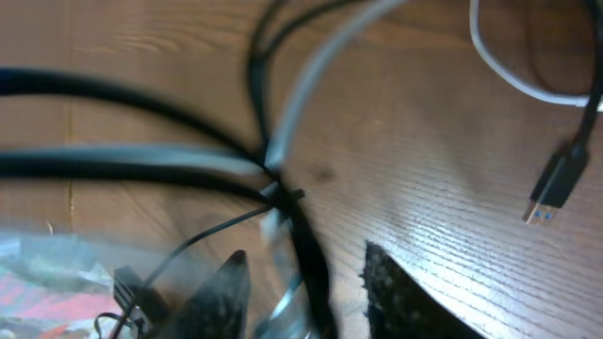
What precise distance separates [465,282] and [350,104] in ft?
0.476

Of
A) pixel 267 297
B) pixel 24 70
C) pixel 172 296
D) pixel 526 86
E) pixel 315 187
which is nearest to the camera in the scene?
pixel 526 86

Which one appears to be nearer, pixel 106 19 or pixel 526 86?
pixel 526 86

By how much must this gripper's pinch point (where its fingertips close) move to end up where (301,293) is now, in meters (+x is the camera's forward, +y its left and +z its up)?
(0.189, -0.002, -0.082)

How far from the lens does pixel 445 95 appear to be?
19.2 centimetres

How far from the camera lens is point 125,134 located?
0.531 meters

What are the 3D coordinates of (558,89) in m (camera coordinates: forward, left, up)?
(0.156, -0.134, 0.040)

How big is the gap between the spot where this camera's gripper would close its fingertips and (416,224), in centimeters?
13.9

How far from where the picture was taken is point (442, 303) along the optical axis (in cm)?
20.0

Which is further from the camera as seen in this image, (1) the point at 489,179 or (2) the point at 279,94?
(2) the point at 279,94

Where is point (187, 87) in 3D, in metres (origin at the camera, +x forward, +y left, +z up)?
(0.389, 0.143, 0.104)

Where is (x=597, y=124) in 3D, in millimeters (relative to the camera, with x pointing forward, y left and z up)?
(148, -146, 21)

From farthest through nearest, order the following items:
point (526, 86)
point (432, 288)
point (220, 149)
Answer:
point (220, 149), point (432, 288), point (526, 86)

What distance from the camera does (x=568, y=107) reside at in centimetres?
15.4

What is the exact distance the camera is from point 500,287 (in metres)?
0.178

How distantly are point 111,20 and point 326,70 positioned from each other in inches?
19.56

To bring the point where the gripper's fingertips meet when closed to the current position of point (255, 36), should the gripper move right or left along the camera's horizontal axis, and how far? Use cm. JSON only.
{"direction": "left", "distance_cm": 4.2}

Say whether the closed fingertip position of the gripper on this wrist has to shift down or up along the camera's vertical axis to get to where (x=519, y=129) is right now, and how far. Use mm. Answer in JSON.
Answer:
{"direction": "up", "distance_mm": 56}

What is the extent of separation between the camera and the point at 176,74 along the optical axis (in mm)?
405

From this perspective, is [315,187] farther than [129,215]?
No

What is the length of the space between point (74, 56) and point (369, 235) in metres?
0.794

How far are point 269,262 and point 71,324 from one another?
3.113ft

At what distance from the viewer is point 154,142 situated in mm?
460

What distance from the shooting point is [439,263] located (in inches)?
7.87

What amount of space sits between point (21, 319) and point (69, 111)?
56.9cm

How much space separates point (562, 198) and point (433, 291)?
0.308 ft

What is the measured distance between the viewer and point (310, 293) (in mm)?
276
